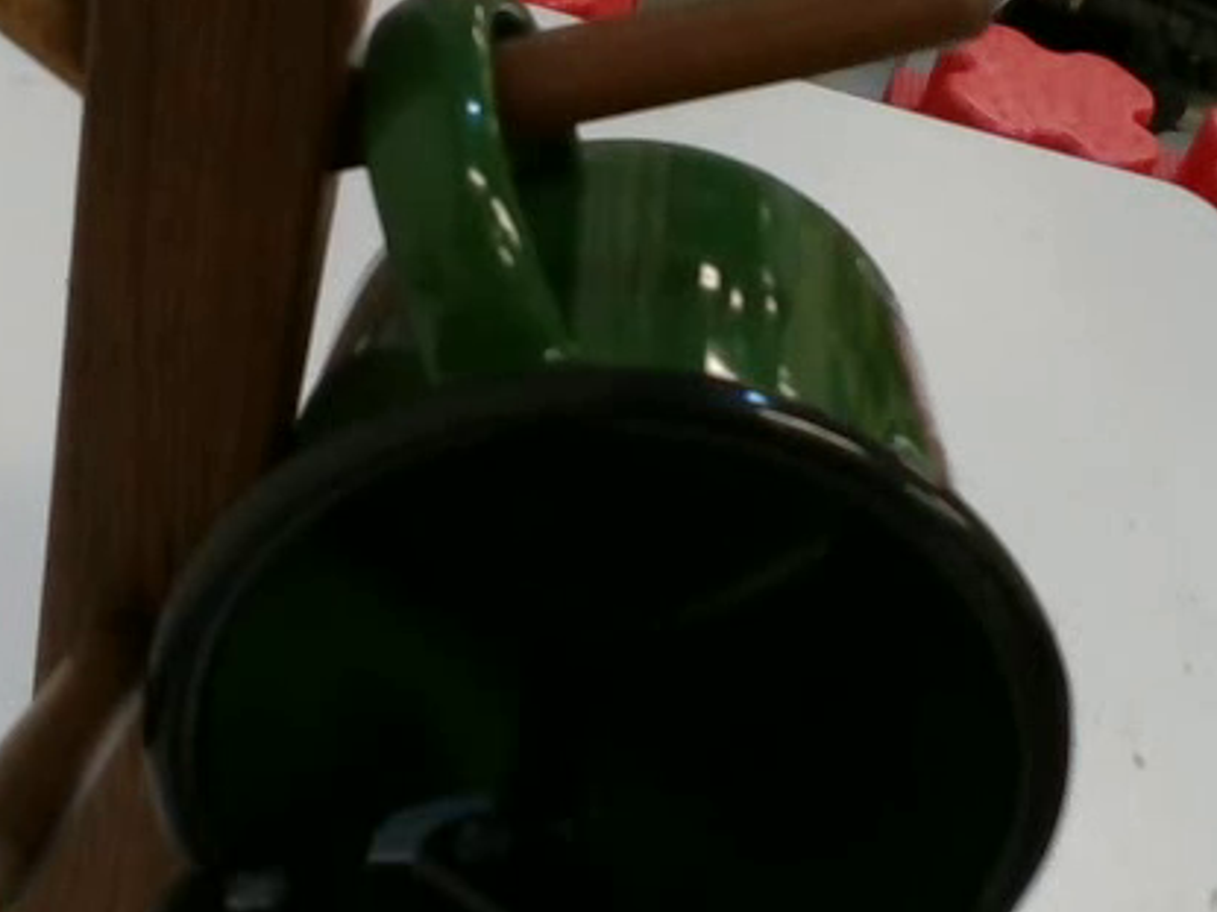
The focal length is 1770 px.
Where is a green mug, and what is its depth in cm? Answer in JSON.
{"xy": [799, 673], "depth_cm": 20.8}
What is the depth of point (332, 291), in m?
0.605
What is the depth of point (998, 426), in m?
0.636
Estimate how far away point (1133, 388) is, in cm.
67.7
